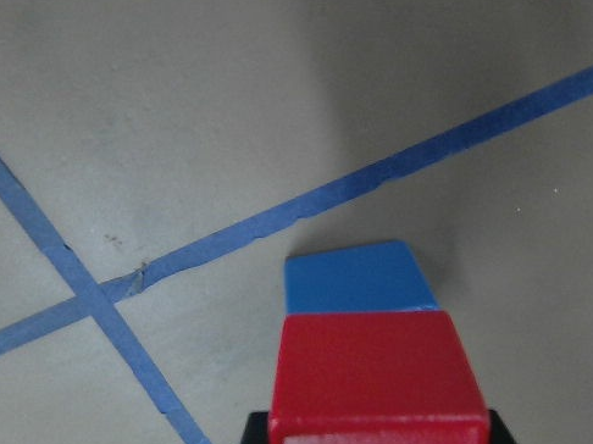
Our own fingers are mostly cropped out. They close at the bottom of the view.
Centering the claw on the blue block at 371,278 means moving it 0.3 centimeters right and 3.8 centimeters up.
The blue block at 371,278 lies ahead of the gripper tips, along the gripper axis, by 4.4 centimeters.
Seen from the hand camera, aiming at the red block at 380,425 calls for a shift up.
